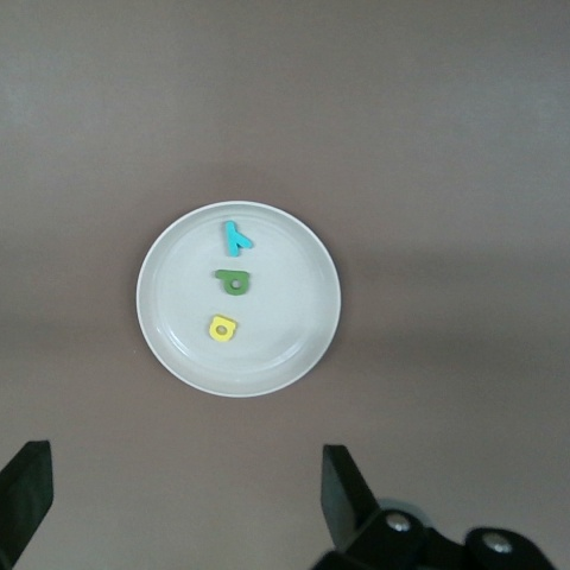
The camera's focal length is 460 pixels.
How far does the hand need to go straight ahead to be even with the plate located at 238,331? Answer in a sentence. For the fingertips to be even with the plate located at 238,331, the arm must advance 311 millimeters.
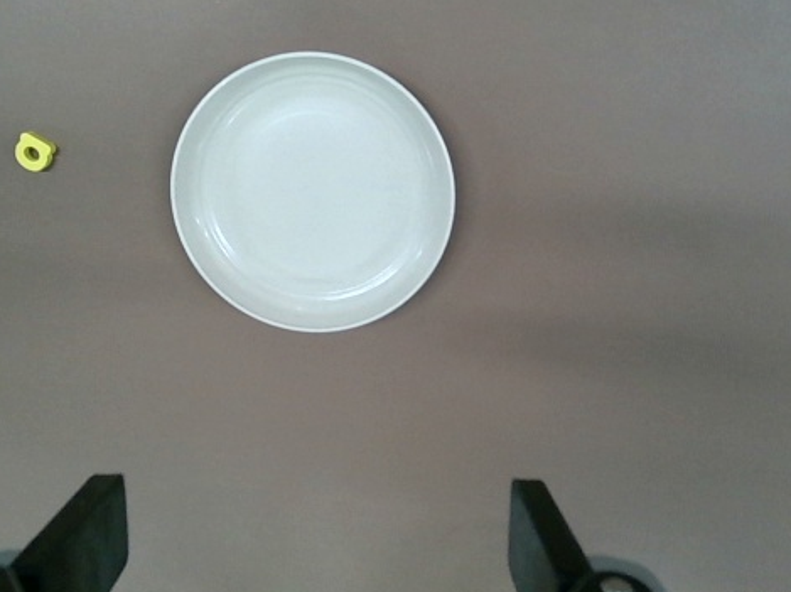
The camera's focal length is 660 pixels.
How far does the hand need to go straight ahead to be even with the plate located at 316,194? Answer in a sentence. For the fingertips to be even with the plate located at 316,194, the arm must advance 319 millimeters.
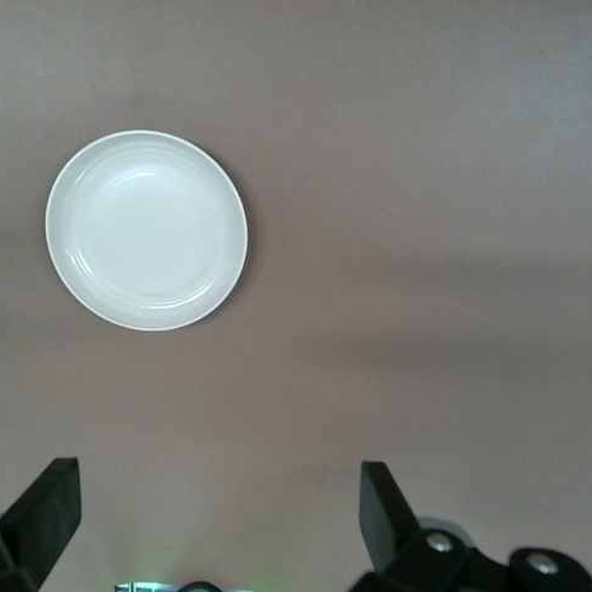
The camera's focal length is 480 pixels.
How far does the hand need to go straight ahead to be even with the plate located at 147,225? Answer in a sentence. For the fingertips to be even with the plate located at 147,225, the arm must advance 335 millimeters.
